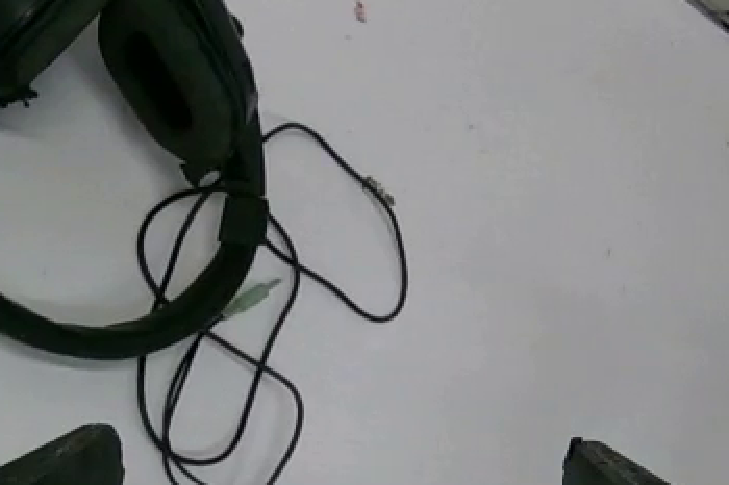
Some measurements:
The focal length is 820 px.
Is a right pan the correct fix for the earcup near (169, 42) being off-centre? no
If this photo were printed and then turned round through a full circle, which side would the earcup be on, left or right? left
